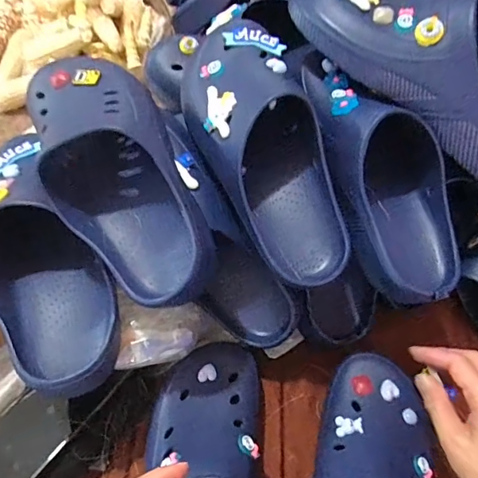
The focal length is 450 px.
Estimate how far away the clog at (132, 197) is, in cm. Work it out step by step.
Endpoints: (66, 57), (172, 306)
Actual size ≈ 24.3 cm
Size in pixels = √((172 - 66)² + (306 - 57)²) = 271 px
Depth = focal length × actual size / size in pixels = 450 × 24.3 / 271 = 40.4 cm
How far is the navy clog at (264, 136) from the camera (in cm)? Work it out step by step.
Endpoints: (212, 31), (323, 285)
Actual size ≈ 26.9 cm
Size in pixels = √((323 - 212)² + (285 - 31)²) = 277 px
Depth = focal length × actual size / size in pixels = 450 × 26.9 / 277 = 43.7 cm
